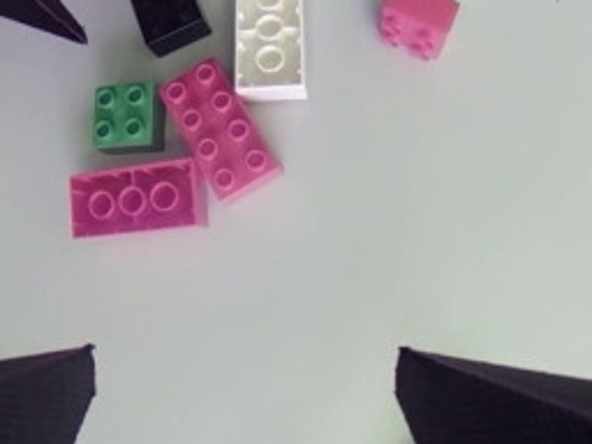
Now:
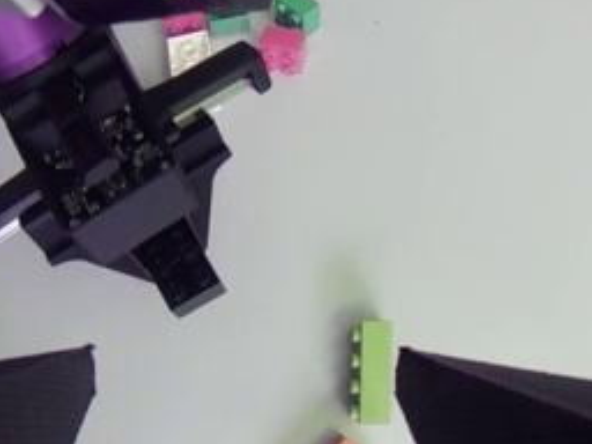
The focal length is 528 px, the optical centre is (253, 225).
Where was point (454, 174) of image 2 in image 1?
out of view
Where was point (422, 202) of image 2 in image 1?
[566, 300]
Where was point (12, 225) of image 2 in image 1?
out of view
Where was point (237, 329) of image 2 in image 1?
[276, 429]
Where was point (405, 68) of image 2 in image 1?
[587, 82]
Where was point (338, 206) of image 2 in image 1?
[453, 287]
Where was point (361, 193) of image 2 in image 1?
[490, 271]
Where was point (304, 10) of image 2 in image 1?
out of view
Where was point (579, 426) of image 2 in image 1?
on the gripper
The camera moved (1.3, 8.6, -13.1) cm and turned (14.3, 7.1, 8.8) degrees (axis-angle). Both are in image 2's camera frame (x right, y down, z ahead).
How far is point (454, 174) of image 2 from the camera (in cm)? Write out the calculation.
Same point in image 1: out of view, so can't triangulate
Estimated depth ≈ 35.9 cm
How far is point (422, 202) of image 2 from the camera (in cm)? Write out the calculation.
Same point in image 1: (566, 300)
Lens distortion: too large to triangulate
Estimated depth ≈ 35.6 cm
